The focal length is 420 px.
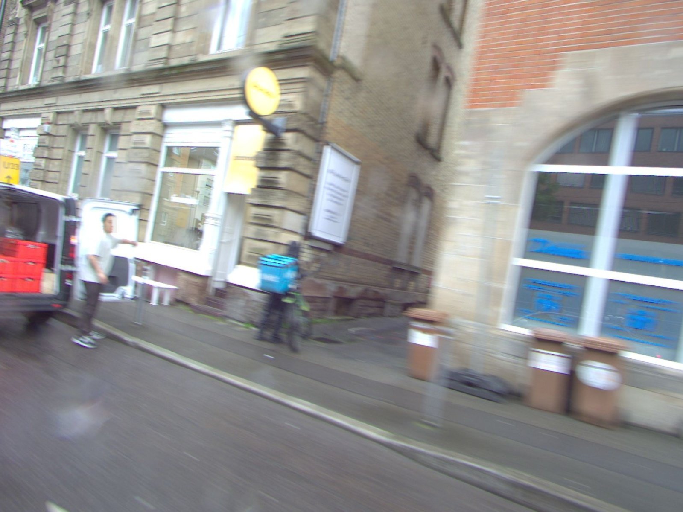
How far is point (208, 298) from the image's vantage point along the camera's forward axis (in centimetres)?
865

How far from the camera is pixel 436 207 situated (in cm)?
1425

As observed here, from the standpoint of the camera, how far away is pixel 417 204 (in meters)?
12.8

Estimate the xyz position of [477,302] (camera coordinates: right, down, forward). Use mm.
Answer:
(1885, 625, 5871)

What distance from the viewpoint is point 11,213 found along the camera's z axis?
7.33 metres

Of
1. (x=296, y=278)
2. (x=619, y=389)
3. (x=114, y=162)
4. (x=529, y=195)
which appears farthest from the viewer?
(x=114, y=162)

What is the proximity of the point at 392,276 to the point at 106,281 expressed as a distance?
7925mm

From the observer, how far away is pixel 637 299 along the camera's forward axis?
5.19m

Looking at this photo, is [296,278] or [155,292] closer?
[296,278]

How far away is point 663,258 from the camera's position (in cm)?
509

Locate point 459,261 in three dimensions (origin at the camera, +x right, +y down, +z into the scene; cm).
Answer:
(169, 8, 605)

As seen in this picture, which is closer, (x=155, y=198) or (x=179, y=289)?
(x=179, y=289)

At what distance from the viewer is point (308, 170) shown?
26.4 ft

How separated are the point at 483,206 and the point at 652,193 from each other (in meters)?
5.74

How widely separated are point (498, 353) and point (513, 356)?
0.19 metres

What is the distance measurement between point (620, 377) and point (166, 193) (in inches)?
386

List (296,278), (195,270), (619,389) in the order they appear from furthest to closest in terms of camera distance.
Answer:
1. (195,270)
2. (296,278)
3. (619,389)

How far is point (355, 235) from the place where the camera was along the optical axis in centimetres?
997

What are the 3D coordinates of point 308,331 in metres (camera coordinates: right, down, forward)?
(-0.57, 1.26, 7.26)

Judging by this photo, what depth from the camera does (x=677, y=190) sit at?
356 inches

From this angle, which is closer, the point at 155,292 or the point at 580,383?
the point at 580,383

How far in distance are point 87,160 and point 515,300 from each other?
11565 millimetres

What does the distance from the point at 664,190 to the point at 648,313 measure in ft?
18.1
